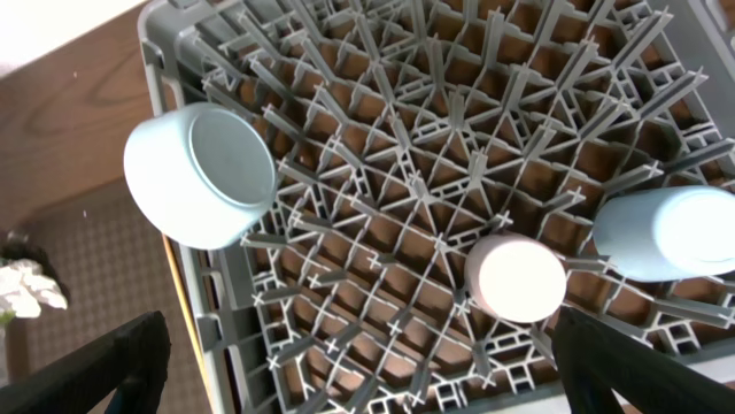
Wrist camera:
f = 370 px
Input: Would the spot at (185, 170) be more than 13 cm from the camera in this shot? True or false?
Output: True.
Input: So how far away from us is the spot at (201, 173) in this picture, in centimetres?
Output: Close to 25.5 cm.
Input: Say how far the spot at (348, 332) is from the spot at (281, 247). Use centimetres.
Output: Best guess: 12.2 cm.
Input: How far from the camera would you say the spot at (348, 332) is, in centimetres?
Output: 32.9 cm from the camera.
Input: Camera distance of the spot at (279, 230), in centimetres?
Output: Approximately 40.5 cm.
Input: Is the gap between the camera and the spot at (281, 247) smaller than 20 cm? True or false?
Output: False.
